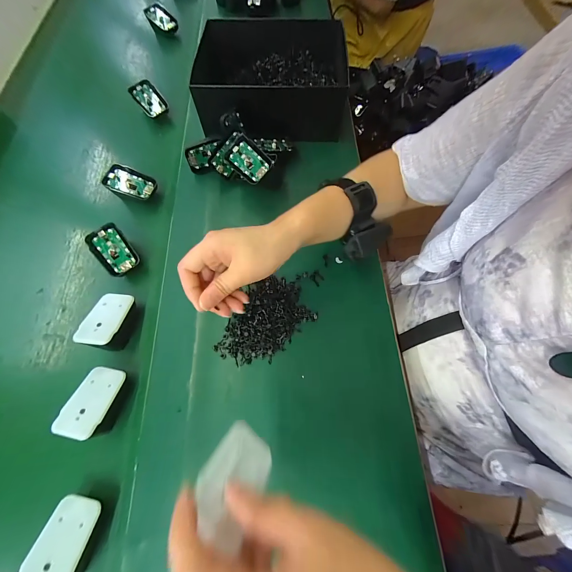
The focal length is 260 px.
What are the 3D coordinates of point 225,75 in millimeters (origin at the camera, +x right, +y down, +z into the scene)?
(-111, -387, 477)

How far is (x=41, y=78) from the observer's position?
3.113ft

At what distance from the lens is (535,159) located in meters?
0.18

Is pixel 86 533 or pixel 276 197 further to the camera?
pixel 276 197

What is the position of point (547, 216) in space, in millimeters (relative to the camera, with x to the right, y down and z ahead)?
(179, -48, 177)

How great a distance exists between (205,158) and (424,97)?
22.96 inches

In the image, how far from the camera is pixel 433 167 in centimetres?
27.0

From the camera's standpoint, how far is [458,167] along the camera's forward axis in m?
0.25

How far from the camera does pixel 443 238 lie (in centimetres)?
27.6

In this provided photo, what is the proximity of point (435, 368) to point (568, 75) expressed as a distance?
0.28 m

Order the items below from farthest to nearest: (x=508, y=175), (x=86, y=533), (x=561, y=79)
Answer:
(x=86, y=533) → (x=508, y=175) → (x=561, y=79)

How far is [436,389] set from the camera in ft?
1.03

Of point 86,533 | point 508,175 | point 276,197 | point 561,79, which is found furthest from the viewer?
point 276,197

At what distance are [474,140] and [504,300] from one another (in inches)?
5.50

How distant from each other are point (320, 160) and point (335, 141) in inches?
2.31

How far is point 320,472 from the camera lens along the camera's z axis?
241 millimetres

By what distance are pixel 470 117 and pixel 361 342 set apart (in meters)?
0.24

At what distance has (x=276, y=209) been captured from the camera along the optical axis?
1.380ft

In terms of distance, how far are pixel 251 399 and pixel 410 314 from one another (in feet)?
0.78

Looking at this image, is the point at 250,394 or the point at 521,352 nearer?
the point at 521,352

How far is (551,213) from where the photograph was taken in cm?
17.5

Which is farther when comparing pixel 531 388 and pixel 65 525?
pixel 65 525

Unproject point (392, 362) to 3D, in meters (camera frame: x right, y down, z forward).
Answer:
(0.123, 0.088, 0.299)
